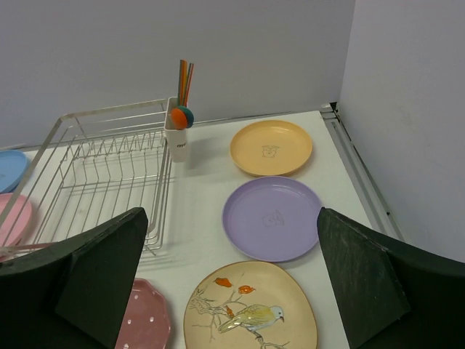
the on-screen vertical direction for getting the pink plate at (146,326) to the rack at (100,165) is up
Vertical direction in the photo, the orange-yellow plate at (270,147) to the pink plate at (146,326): down.
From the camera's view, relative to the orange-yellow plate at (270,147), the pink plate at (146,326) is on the left.
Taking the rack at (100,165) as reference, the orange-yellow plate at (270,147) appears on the right side in the photo.
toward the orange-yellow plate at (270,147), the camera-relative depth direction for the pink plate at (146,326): farther
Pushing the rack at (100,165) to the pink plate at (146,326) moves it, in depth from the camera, closer
